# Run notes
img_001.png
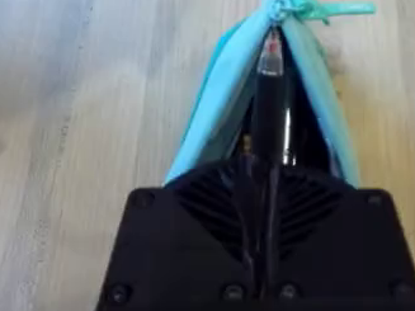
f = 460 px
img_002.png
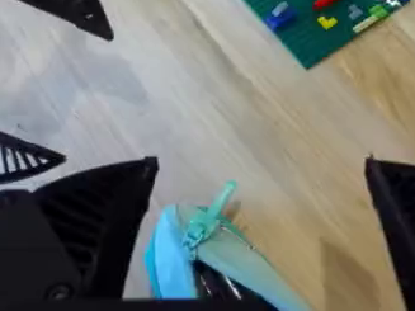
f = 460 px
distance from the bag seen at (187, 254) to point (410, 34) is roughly 35.8 cm
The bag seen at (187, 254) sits 32.5 cm from the camera.
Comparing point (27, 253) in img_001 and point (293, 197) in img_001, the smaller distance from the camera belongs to point (293, 197) in img_001.
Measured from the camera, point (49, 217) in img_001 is 29.6 cm away.
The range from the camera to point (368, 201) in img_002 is 43.1 cm.
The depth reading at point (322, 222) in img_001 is 15.1 cm.
